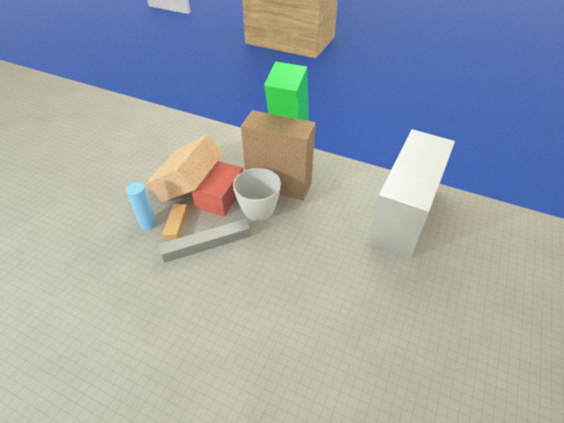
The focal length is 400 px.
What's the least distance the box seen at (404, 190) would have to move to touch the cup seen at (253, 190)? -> 135 mm.
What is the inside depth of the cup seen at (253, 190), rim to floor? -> 47 mm.
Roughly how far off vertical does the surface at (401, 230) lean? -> 0 deg.
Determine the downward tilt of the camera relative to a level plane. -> 47 deg.
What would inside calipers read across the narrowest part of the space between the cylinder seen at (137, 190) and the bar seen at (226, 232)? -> 47 mm.
